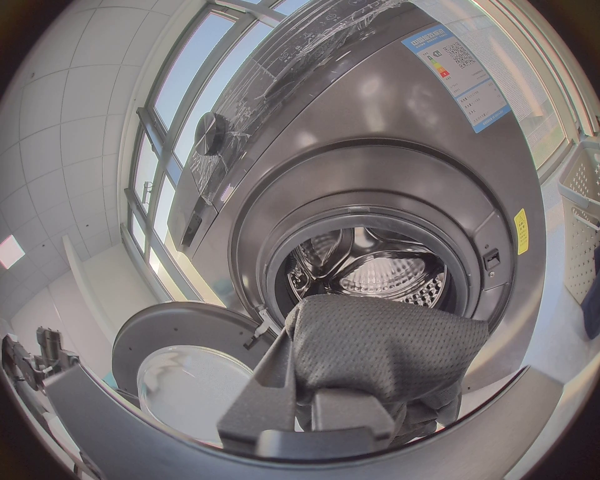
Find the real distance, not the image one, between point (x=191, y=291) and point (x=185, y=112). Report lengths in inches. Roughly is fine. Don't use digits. Ninety-five inches.
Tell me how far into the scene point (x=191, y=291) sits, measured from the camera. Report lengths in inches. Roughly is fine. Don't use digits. Eighty-eight inches.
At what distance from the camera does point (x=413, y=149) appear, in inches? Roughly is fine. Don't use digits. Five inches.
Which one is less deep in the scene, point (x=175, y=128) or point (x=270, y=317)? Point (x=270, y=317).
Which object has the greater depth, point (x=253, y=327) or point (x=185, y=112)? Point (x=185, y=112).
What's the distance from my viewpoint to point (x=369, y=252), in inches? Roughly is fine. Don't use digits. Nineteen inches.
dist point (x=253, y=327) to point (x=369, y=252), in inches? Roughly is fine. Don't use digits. Fifteen inches.
